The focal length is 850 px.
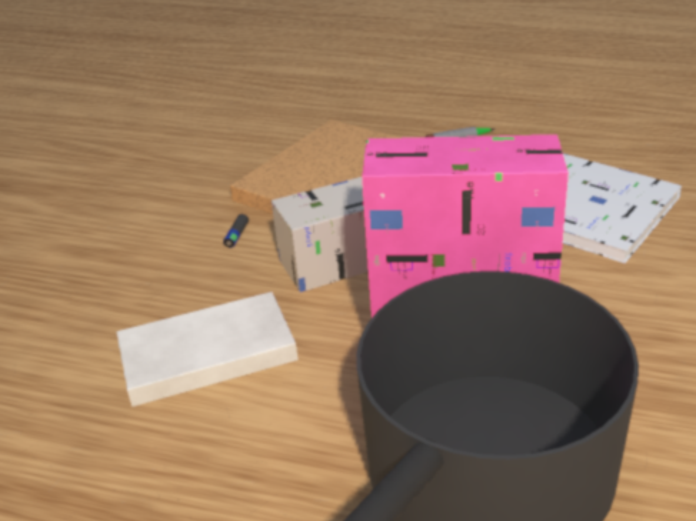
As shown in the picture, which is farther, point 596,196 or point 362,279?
point 596,196

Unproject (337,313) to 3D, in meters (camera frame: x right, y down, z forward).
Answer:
(-0.009, 0.052, 0.842)

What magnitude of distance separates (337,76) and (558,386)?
752 mm

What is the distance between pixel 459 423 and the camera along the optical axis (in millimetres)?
704

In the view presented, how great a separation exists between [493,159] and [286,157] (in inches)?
17.90

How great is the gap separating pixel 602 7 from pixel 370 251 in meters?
1.040

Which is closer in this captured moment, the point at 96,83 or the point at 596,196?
the point at 596,196

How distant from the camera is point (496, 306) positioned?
0.703m

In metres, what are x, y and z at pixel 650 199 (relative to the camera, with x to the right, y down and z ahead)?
(0.343, -0.069, 0.944)

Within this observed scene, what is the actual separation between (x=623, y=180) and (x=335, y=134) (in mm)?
372

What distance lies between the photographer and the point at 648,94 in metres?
1.205

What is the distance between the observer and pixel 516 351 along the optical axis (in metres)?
0.724

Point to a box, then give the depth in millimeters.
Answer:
(205, 347), 782 millimeters

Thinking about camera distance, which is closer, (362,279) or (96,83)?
(362,279)

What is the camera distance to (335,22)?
60.34 inches

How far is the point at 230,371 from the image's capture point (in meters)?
0.771

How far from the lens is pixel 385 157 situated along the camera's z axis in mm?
674

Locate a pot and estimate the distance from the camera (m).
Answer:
[476,397], 0.727 m

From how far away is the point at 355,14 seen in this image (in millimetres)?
1558
